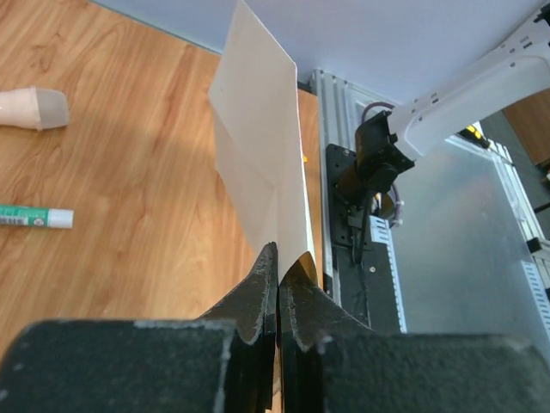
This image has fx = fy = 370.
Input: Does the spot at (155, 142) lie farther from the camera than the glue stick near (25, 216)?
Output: Yes
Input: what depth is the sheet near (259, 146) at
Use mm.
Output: 197
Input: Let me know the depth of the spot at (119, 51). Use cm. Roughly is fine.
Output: 57
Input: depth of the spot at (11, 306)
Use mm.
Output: 346
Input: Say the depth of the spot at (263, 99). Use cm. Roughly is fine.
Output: 19
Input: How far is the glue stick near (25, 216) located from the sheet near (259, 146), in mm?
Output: 303
